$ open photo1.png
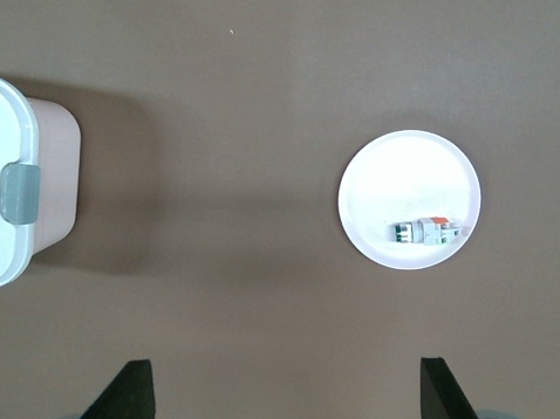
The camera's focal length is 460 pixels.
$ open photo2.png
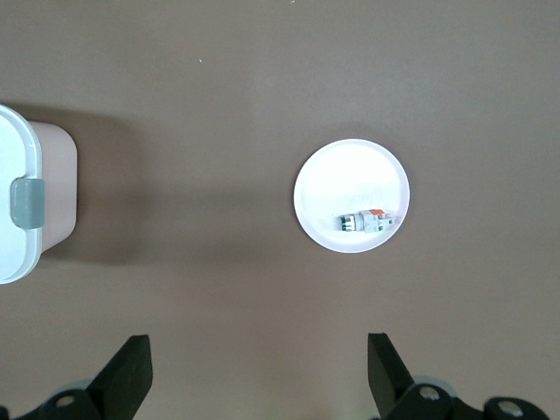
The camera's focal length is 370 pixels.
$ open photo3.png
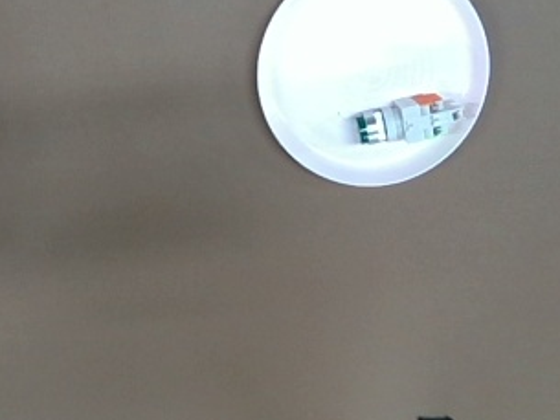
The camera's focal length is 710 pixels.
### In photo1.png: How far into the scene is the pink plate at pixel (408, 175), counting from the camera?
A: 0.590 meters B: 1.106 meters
A

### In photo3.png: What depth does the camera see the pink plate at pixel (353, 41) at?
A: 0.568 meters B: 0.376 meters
A

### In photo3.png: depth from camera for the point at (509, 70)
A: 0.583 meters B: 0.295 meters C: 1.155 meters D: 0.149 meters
A

